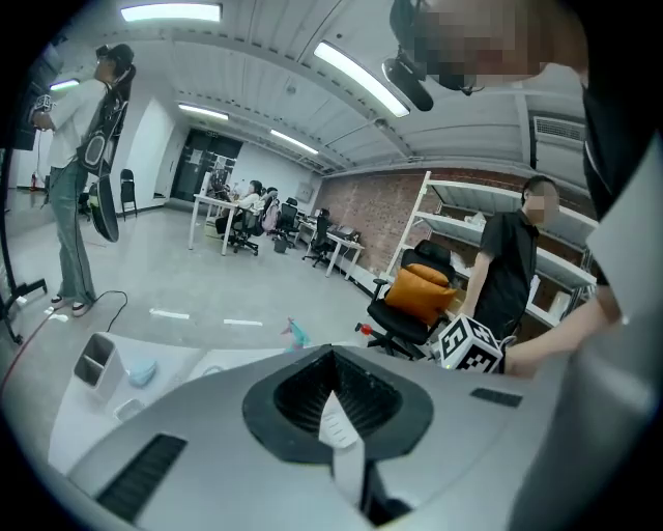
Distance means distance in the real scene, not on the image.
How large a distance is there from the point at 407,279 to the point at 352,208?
286.8 cm

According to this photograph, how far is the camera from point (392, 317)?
44.24 inches

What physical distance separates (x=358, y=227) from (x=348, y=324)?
2.31 metres

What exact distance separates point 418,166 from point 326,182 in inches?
131.81

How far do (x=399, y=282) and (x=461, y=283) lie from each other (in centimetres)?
68.2

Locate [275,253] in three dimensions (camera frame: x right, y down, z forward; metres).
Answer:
(-1.094, -0.312, 3.106)

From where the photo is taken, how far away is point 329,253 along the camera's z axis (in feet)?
13.04

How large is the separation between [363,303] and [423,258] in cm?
125.6

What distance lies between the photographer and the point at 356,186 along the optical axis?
364.6cm

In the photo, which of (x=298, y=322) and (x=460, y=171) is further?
(x=460, y=171)

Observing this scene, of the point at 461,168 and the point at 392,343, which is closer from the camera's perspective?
the point at 392,343

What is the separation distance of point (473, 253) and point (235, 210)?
11.365 ft

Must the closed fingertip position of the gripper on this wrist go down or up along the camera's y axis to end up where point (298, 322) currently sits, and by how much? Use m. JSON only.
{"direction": "down", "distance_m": 0.442}

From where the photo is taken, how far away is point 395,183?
2717mm

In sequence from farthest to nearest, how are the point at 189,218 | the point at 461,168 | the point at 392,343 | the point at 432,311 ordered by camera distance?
1. the point at 189,218
2. the point at 461,168
3. the point at 392,343
4. the point at 432,311

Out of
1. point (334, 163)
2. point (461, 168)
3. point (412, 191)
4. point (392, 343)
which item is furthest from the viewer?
point (334, 163)

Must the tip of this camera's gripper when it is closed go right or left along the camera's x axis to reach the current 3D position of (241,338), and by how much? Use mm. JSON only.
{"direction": "left", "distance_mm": 609}

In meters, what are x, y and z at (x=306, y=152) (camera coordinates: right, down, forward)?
(-0.634, -3.299, 3.839)

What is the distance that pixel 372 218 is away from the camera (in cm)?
308.2

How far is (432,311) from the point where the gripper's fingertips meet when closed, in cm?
135.4

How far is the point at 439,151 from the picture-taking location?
78.92 inches

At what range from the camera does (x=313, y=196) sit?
5018mm

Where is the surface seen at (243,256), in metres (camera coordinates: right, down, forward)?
(-1.347, -0.194, 2.320)

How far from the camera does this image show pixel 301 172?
455.3 centimetres

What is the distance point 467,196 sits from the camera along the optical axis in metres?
1.35

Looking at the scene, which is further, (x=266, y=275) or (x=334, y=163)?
(x=334, y=163)

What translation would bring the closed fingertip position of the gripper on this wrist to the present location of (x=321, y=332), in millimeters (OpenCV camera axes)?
(-71, 535, 1277)
